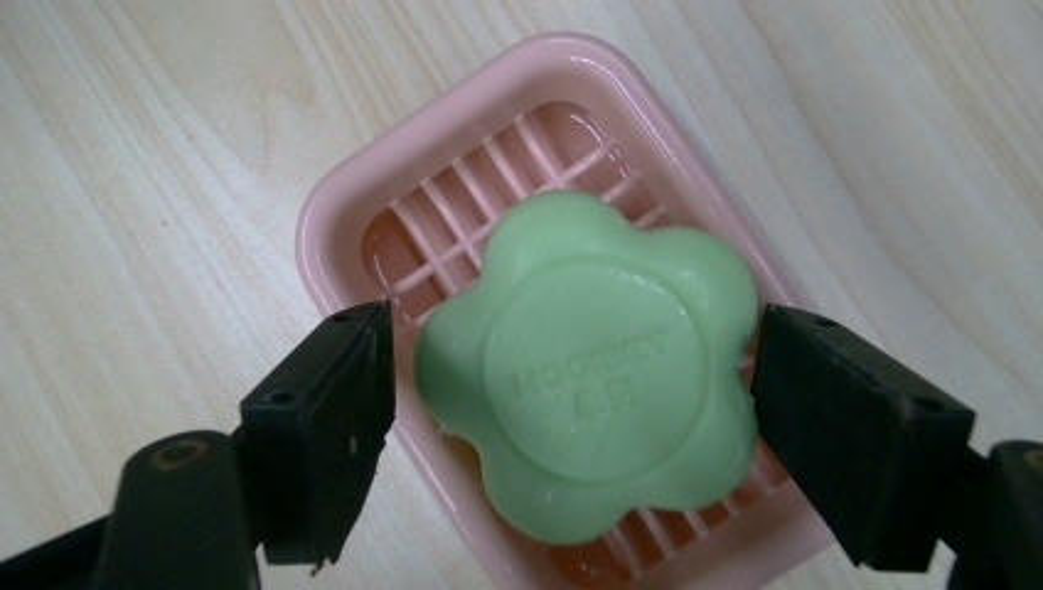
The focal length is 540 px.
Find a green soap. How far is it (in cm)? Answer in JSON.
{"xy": [591, 369], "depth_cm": 9.0}
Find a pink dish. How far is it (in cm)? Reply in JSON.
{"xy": [357, 210], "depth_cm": 11.6}
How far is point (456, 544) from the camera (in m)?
0.144
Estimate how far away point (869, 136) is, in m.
0.136
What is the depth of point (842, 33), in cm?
13.7
